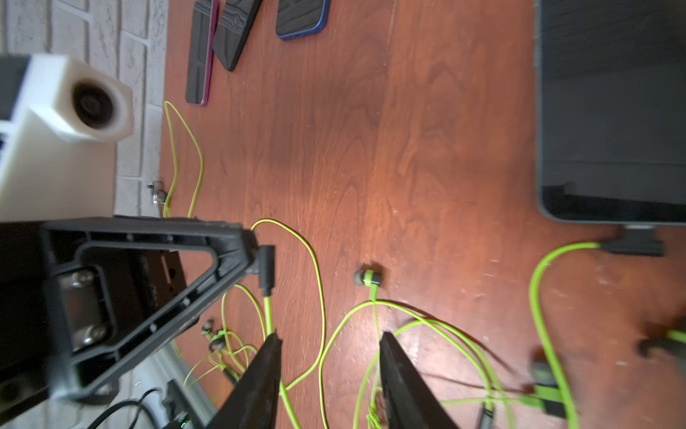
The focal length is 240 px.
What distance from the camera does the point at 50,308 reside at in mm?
104

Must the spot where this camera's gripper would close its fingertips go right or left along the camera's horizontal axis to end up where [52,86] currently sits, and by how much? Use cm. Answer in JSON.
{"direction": "left", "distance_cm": 11.7}

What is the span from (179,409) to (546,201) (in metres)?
0.555

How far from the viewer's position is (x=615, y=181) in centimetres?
11.4

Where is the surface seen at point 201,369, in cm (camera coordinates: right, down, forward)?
(-20.3, 23.2, 37.8)

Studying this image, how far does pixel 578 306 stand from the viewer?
124mm

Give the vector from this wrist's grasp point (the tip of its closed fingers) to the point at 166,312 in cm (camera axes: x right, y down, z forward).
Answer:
(-7.6, -0.7, 1.6)

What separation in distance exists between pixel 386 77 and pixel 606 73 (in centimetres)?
12.1

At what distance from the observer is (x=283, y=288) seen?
0.856 feet

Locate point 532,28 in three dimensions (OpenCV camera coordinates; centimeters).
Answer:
(11.4, -9.6, 13.6)

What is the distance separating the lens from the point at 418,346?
0.173 meters

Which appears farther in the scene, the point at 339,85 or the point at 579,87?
the point at 339,85

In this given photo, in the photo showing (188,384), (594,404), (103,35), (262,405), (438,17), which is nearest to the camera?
(262,405)

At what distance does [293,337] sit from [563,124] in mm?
262

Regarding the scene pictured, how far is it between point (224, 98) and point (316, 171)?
0.662 feet

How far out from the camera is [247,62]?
30.4 cm

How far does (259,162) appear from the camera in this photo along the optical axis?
288 millimetres

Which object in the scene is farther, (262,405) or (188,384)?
(188,384)

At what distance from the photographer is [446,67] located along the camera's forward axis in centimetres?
16.3

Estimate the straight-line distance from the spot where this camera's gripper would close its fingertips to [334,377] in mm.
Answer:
152

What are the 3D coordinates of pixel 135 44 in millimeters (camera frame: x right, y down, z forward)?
(-403, -320, 496)

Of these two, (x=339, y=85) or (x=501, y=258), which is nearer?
(x=501, y=258)

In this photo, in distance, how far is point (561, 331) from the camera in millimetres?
127

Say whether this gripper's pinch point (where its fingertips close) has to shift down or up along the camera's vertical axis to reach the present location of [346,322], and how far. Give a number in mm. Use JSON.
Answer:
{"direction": "down", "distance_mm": 40}

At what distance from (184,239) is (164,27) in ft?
2.111

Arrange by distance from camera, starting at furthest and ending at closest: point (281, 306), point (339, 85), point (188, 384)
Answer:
point (188, 384), point (281, 306), point (339, 85)

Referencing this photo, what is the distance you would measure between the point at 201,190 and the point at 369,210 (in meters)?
0.298
